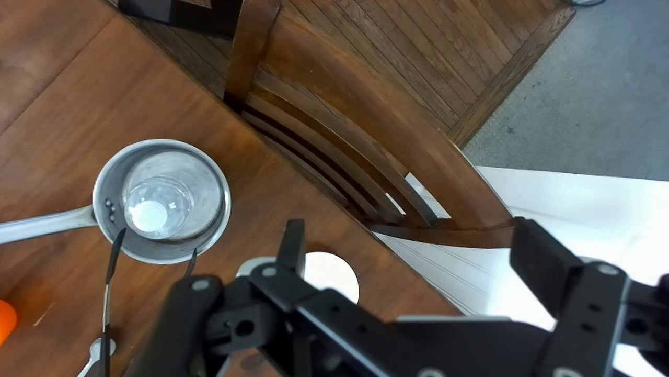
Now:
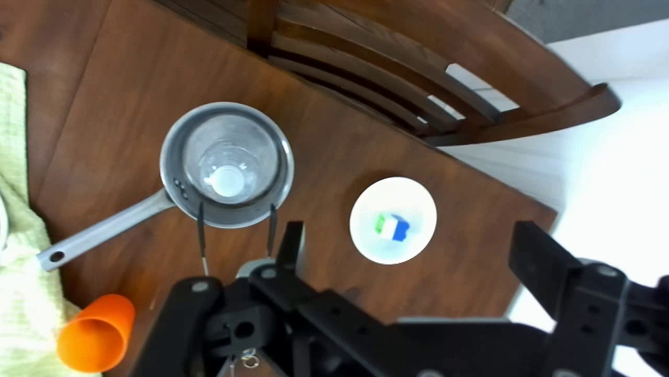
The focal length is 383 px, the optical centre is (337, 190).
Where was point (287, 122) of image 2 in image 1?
[240, 175]
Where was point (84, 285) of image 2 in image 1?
out of view
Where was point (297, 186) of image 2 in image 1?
[231, 238]
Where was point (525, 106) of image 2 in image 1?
[455, 218]
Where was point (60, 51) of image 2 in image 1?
[40, 52]
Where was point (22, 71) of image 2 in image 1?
out of view
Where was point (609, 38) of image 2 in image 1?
[549, 179]
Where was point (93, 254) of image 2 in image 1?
out of view
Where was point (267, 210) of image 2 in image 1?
[189, 253]
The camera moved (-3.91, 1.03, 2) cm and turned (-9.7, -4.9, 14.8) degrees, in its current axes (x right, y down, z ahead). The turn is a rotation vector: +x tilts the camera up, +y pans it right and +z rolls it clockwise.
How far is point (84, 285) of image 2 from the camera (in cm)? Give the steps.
Same point in image 1: out of view, so can't triangulate
Depth ≈ 54.7 cm
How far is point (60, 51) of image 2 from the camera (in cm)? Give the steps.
Same point in image 1: (40, 52)
Lens distortion: small
Corrected for the turn = (40, 52) rotated by (9.7, 4.9, -14.8) degrees = (41, 65)
Disparity in x = 41 - 60 = -19 px
Pixels from centre = 41 - 337 = -296 px
Depth = (focal length · move right - pixels from centre · move ahead) / disparity = (383 · (-3.91) - (-296) · 2) / (-19) = (-1497.53 - (-592)) / (-19) = -905.53 / (-19) = 47.7 cm
